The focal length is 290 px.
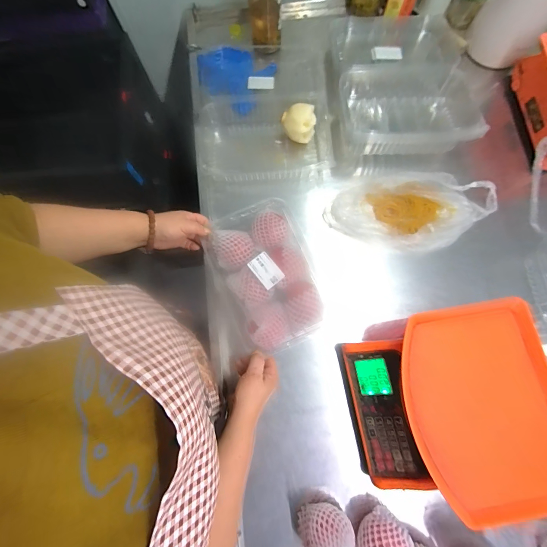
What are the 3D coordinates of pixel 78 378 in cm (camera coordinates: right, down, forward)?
(-13.0, 7.0, 19.8)

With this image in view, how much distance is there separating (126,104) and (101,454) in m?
1.026

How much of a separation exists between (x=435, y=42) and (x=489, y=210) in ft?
1.509

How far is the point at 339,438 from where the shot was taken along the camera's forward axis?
545 mm

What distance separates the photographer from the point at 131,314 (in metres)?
0.255

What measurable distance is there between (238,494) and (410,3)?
102.1cm

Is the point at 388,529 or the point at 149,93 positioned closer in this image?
the point at 388,529

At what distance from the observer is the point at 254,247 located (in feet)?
1.856

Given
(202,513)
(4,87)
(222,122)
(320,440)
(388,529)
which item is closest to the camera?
(202,513)

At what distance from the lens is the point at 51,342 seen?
0.624ft

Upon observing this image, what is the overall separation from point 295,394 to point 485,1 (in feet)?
3.103

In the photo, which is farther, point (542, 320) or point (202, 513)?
point (542, 320)

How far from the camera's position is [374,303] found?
0.600 metres

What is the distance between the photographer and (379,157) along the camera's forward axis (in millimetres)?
640

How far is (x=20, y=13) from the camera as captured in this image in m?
0.676

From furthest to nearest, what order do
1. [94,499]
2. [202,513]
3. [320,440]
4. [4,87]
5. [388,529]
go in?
[4,87] → [320,440] → [388,529] → [202,513] → [94,499]

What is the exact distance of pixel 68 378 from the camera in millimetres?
193

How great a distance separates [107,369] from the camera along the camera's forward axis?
21.8 cm

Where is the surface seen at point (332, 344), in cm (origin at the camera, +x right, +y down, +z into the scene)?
(12.1, 14.5, 59.8)

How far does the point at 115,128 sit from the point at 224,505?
109.2 cm

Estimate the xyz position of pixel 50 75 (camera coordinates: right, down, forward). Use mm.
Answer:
(-612, -544, 815)

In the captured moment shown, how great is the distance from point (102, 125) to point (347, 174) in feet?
2.694
